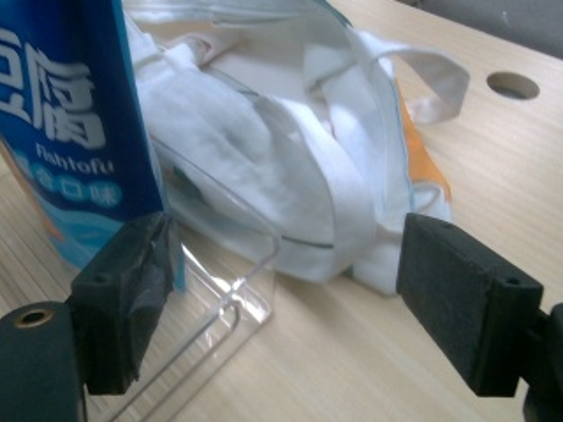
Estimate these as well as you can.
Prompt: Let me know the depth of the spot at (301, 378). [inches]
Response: It's roughly 8.7 in from the lens.

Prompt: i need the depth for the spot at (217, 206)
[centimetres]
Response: 24.6 cm, roughly.

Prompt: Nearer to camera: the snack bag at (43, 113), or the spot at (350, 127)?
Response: The nearer one is the snack bag at (43, 113).

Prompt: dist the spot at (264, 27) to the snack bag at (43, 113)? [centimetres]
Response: approx 23.5 cm

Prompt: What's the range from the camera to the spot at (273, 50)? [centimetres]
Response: Somewhere near 35.5 cm.

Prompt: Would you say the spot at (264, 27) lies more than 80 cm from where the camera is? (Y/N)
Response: N

